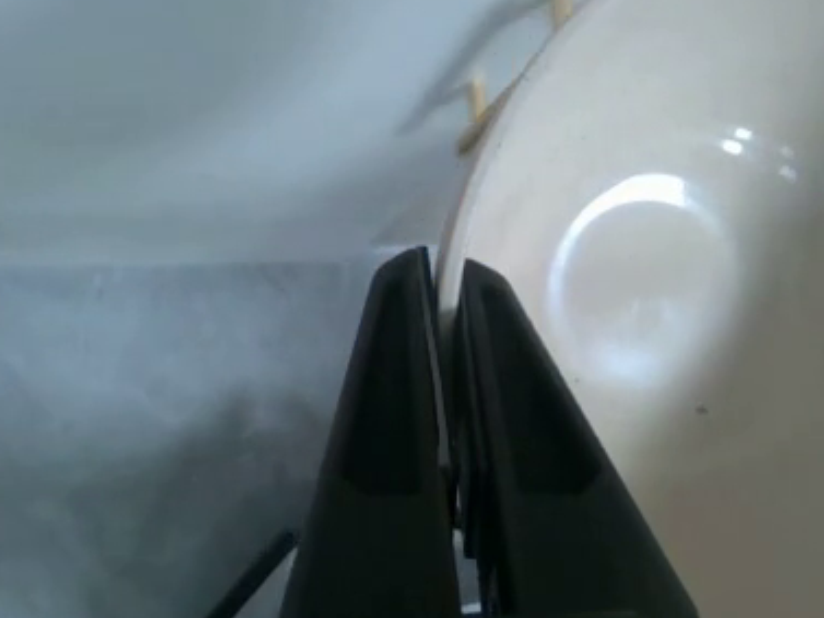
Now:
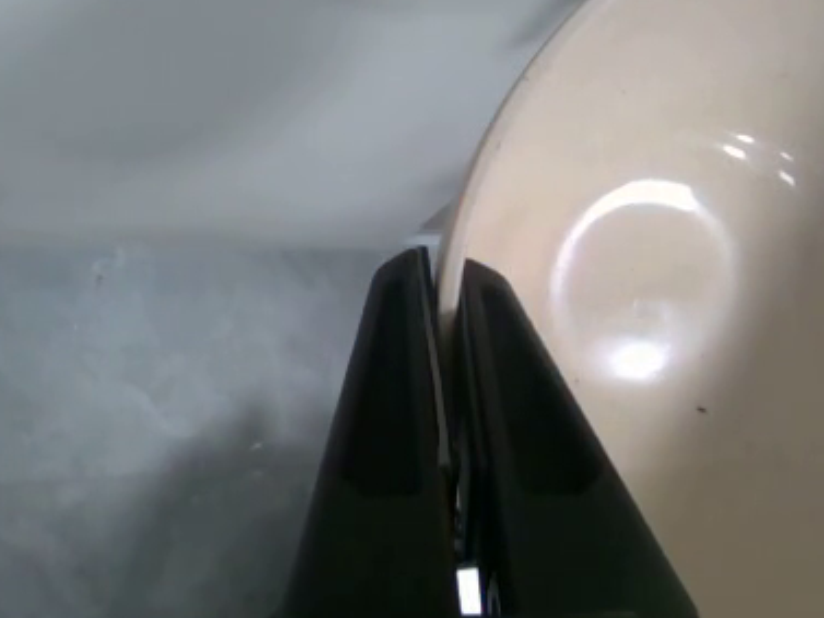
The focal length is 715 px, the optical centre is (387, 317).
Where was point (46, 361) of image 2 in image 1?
[57, 363]
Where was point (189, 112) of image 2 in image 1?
[157, 181]
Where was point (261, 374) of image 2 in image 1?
[243, 368]
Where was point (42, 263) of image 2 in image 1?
[50, 278]
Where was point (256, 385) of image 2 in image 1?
[240, 378]
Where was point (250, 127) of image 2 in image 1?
[207, 187]
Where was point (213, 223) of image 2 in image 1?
[192, 246]
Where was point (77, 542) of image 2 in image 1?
[89, 516]
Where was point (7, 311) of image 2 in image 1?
[22, 320]
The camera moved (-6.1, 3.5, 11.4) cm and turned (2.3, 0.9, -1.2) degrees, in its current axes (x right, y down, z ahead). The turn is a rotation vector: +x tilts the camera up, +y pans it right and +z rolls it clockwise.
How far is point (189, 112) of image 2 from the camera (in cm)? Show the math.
In image 1: (157, 181)
Lens distortion: small
Corrected for the turn = (157, 181) rotated by (-2.3, -0.9, 1.2) degrees = (149, 205)
Parallax in y = 205 - 112 = 93 px
Pixels from centre = 205 - 317 = -112 px
Depth = (focal length × move down - pixels from centre × move ahead) / parallax = (715 × 3.5 - (-112) × 11.4) / 93 = (2502.5 - (-1276.8)) / 93 = 3779.3 / 93 = 40.6 cm
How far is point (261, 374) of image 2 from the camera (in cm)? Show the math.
In image 1: (243, 368)
Lens distortion: small
Corrected for the turn = (243, 368) rotated by (-2.3, -0.9, 1.2) degrees = (229, 394)
Parallax in x = 229 - 261 = -32 px
Pixels from centre = 229 - 387 = -158 px
Depth = (focal length × move right - pixels from centre × move ahead) / parallax = (715 × (-6.1) - (-158) × 11.4) / (-32) = (-4361.5 - (-1801.2)) / (-32) = -2560.3 / (-32) = 80.0 cm
